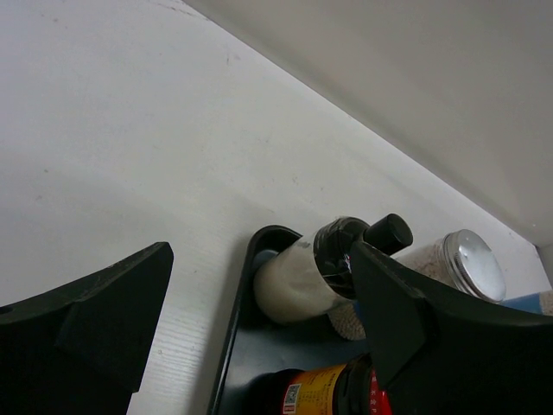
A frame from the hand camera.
For the fingertips, which is closer: the silver lid or the red-lidded jar? Reply in plain English.
Answer: The red-lidded jar sits closer.
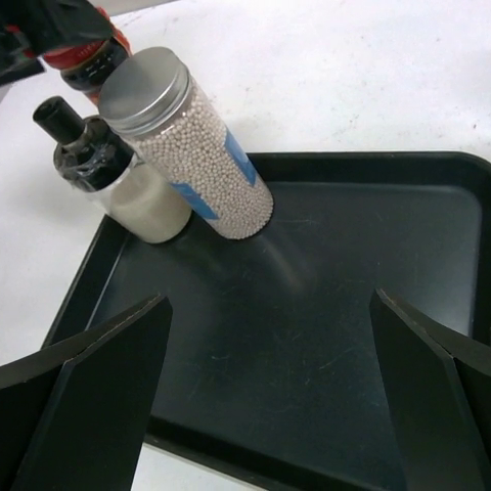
For the fingertips, which is closer: the red-lidded jar @ column 87, row 65 or the tray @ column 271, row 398? Reply in plain English.
Answer: The tray sits closer.
